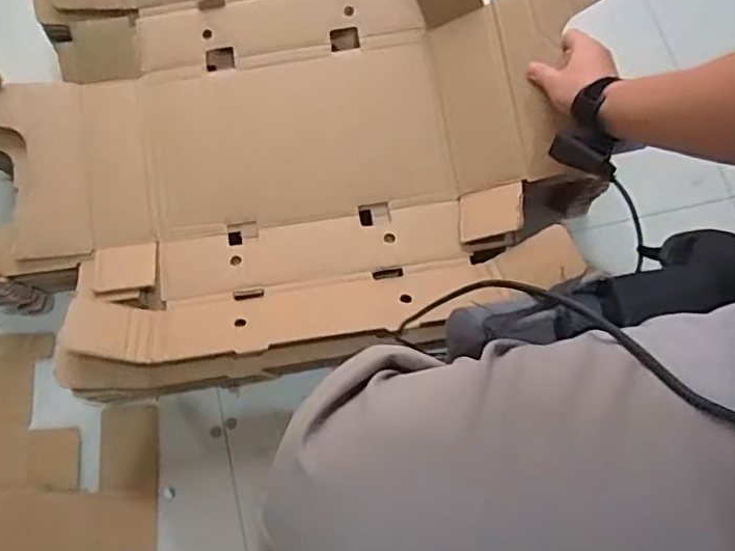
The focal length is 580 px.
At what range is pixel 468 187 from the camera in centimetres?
79.4

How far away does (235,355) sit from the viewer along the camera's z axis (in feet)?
2.15

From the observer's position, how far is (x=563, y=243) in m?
0.70

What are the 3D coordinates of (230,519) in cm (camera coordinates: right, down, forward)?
(-18.6, 32.6, 75.2)

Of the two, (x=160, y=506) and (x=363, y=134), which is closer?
(x=160, y=506)

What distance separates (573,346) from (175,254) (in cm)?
55.7

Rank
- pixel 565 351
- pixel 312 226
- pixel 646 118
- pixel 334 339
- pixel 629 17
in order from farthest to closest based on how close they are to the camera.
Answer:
pixel 629 17, pixel 312 226, pixel 334 339, pixel 646 118, pixel 565 351

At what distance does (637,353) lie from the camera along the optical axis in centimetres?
30.2

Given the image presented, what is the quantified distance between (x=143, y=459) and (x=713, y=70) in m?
0.76

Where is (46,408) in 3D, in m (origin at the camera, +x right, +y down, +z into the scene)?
(-0.451, 0.186, 0.760)

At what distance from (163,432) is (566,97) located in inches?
25.85

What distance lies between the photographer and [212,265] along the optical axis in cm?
73.4

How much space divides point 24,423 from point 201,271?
35.3 cm

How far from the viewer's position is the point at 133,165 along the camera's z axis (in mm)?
776

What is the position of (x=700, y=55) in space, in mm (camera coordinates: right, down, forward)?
(661, -444, 1285)

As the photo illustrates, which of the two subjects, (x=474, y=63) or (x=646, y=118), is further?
(x=474, y=63)

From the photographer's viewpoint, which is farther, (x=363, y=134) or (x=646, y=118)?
(x=363, y=134)

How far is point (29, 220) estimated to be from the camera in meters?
0.73

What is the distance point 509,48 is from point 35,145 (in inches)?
25.15

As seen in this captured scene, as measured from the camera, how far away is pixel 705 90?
537mm

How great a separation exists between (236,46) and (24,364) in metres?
0.55

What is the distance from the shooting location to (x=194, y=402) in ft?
2.59

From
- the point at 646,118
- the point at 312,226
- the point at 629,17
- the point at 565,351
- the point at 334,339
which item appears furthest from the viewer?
the point at 629,17
